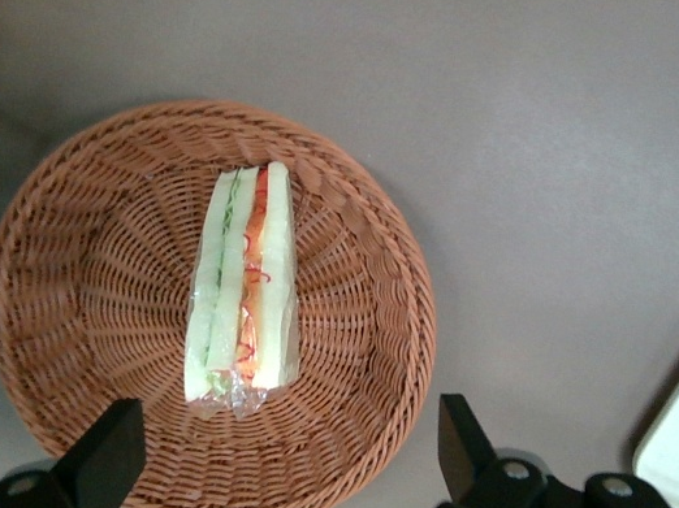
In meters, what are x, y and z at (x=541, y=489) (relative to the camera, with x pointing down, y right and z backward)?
(0.047, 0.041, -0.101)

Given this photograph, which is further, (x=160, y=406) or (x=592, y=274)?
(x=160, y=406)

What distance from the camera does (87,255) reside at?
36.3 centimetres

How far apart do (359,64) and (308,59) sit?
3.4 cm

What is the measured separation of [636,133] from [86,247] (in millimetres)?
389

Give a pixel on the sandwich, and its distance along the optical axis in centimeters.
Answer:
[242,291], 27.2 centimeters

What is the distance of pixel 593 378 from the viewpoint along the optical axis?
370 millimetres

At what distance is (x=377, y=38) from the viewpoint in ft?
1.078

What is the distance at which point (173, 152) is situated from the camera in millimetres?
329

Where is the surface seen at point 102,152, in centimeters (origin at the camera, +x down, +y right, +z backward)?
(-6.2, -14.3, -30.8)

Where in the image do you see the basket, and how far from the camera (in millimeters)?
[85,259], 364 millimeters

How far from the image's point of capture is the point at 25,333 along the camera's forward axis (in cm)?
34.6

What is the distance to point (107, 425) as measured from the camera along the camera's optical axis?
12.9cm

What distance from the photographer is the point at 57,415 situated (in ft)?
1.180

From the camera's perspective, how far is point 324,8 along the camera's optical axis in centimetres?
32.7

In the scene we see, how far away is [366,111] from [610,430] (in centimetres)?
30.1

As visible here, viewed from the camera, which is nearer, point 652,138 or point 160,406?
point 652,138

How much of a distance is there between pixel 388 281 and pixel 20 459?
13.30 inches

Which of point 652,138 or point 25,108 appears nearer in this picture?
point 652,138
